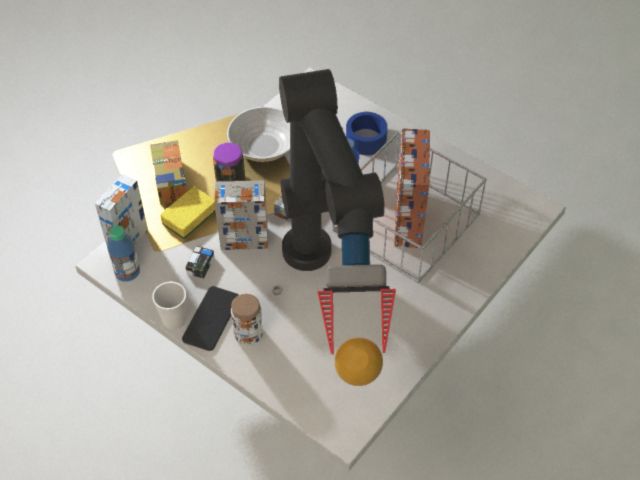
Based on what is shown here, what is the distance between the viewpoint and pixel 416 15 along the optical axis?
3.747 metres

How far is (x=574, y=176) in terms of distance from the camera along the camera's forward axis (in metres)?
3.245

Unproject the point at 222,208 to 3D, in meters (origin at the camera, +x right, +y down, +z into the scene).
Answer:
(-0.205, -0.066, 2.078)

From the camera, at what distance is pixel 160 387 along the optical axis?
9.064 ft

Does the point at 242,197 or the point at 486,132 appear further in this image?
the point at 486,132

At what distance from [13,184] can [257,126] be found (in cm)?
118.2

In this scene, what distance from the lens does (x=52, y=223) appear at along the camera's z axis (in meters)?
3.126

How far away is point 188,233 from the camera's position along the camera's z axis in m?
2.213

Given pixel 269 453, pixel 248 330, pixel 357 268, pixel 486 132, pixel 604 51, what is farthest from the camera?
pixel 604 51

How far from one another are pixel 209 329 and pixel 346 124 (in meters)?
0.628

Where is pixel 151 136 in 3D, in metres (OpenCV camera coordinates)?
(-0.572, -0.351, 3.359)

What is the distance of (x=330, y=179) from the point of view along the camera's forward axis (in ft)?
5.801

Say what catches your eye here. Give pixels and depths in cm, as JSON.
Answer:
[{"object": "jar", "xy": [247, 319], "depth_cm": 196.5}]

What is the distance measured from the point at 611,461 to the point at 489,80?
1.476 m

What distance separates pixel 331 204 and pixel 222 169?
1.710 feet

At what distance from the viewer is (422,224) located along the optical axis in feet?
6.987

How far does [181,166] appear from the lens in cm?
224.6

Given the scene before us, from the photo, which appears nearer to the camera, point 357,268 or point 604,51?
point 357,268
